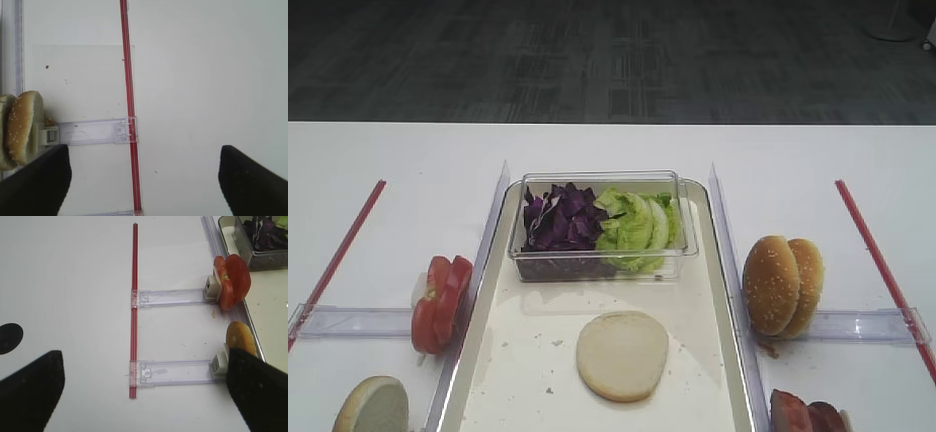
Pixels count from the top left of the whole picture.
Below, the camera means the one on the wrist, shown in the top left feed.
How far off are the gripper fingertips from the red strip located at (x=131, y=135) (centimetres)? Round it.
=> 21 centimetres
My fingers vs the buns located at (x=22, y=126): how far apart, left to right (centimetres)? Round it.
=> left by 13 centimetres
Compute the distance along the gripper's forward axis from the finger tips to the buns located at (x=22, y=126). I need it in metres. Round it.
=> 0.12 metres
